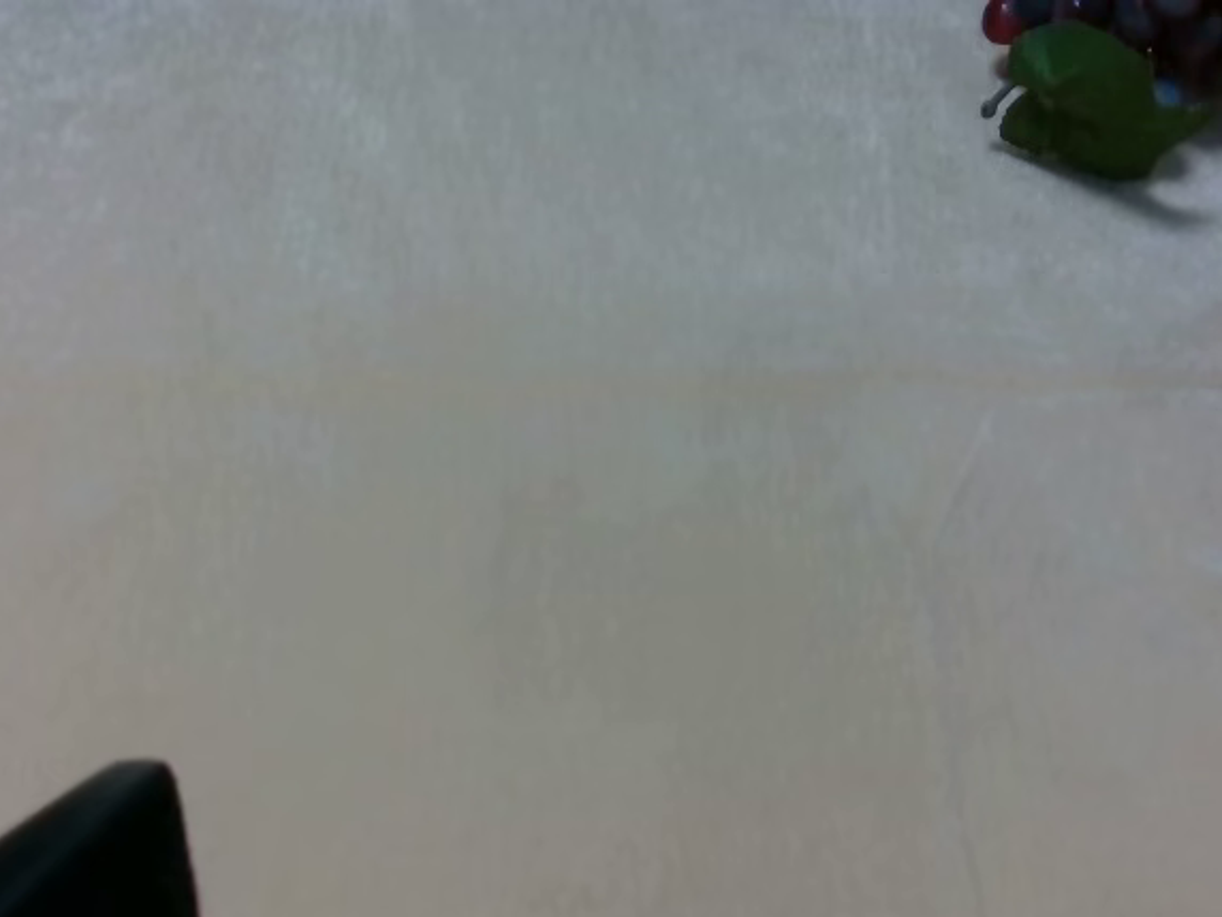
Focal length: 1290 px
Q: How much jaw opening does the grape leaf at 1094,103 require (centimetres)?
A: 6.5 centimetres.
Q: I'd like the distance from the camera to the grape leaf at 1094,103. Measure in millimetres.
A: 436 millimetres.
